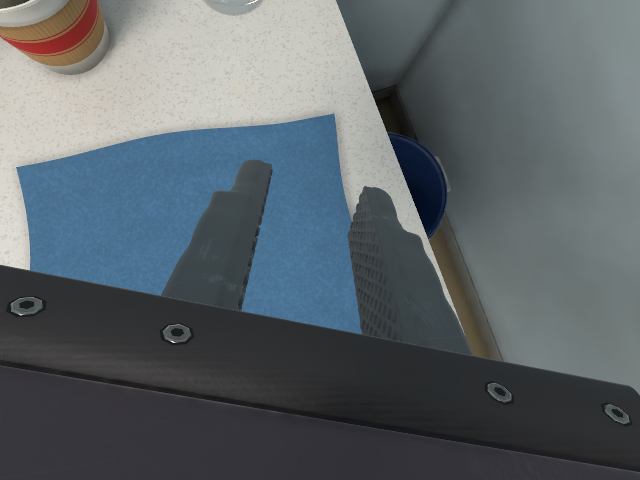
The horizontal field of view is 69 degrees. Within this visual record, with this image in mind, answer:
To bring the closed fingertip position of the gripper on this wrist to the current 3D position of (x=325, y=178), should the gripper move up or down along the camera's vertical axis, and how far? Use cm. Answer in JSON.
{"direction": "up", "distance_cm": 3.6}

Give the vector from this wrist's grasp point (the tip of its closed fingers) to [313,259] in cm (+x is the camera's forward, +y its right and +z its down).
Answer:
(19.4, -0.2, 3.1)

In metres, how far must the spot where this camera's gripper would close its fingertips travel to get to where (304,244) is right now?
0.195

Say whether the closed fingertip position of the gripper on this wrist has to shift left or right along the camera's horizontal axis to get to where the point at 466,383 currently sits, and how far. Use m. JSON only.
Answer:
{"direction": "right", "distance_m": 0.027}

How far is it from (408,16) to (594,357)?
0.756 metres

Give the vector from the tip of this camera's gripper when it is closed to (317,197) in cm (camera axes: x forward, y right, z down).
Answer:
(19.9, 0.1, -2.0)

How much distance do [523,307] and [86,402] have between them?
3.765ft

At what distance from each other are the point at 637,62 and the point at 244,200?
2.179ft

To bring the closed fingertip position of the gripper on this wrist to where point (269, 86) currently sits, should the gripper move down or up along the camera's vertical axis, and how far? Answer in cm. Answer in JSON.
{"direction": "up", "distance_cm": 11.4}

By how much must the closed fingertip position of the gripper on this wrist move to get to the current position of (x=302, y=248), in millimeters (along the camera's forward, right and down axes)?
(194, -11, 22)

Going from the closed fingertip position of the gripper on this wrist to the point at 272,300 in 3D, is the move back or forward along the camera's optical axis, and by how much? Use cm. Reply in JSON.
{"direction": "forward", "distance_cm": 18.7}

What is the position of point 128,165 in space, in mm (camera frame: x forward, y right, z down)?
(368, -151, -59)

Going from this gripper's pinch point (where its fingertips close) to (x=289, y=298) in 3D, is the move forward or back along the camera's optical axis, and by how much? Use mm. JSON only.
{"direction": "forward", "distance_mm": 188}

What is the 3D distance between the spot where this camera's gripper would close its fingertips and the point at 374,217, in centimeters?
3.8

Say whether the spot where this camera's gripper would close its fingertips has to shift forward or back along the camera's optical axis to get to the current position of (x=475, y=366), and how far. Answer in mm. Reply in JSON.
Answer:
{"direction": "back", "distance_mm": 107}

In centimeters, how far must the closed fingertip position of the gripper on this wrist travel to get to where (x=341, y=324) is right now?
21.0

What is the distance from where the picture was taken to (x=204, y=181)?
374 millimetres

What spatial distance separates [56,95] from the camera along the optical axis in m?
0.369

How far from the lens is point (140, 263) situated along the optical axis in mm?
362

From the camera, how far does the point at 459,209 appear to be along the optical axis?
3.979ft
